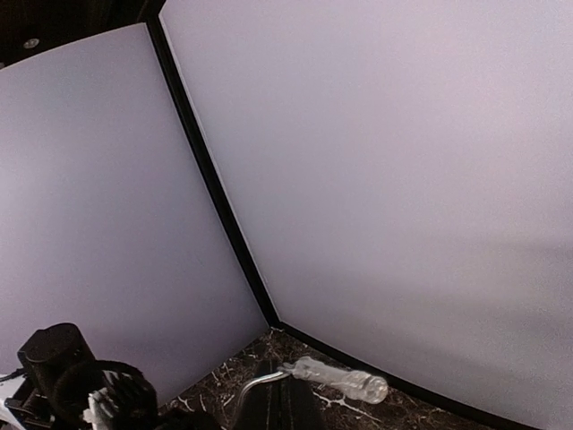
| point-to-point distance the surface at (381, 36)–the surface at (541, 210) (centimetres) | 26 |
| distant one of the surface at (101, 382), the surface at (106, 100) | surface at (106, 100) |
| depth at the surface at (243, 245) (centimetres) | 84 |
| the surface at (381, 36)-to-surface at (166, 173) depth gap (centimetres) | 42 |
